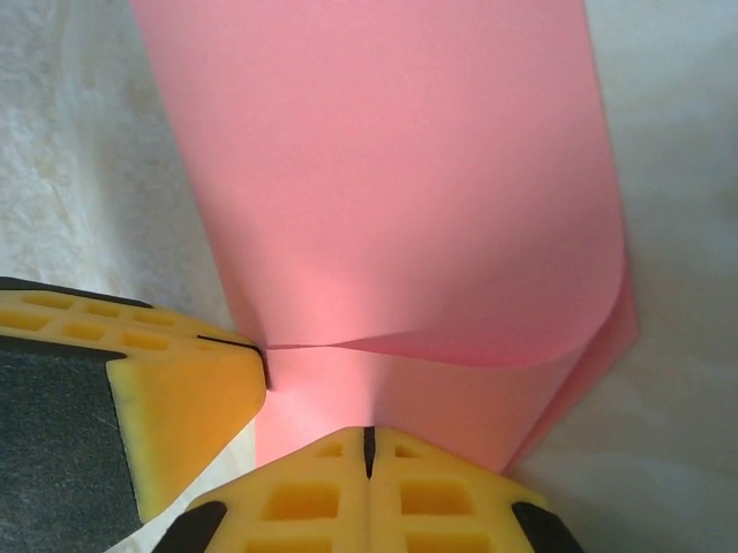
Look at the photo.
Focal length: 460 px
How far back from the lens is the point at (x=418, y=482)? Reply in plain English.
=> It's about 70 millimeters away.
nearer the camera? the point at (x=323, y=27) or the point at (x=112, y=226)
Reply in plain English.
=> That would be the point at (x=323, y=27).
I'd like the distance from the camera to the point at (x=516, y=222). Reply in plain English.
=> 65 millimeters, roughly.
I want to know how far the point at (x=487, y=129) is from the camera. Reply in plain English.
=> 65 millimeters.
I want to know how far the point at (x=323, y=27) is from the point at (x=112, y=226). Reply in plain English.
=> I'd say 134 millimeters.
The point at (x=362, y=105): more than 200 millimeters from the lens or not?
=> no
Let me know the depth of the point at (x=484, y=44). Reply in plain English.
=> 63 millimeters or so.
